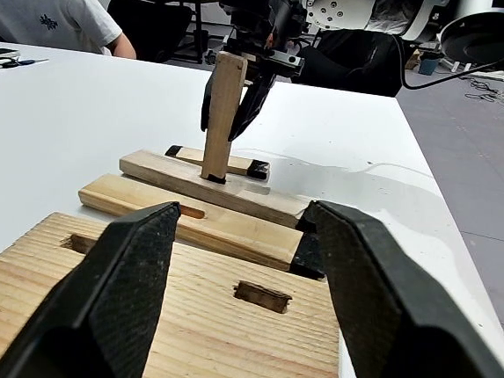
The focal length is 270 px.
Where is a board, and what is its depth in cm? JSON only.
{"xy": [225, 231], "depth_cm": 23.1}
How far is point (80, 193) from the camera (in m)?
0.258
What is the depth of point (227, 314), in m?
0.170
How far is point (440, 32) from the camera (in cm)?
26.4
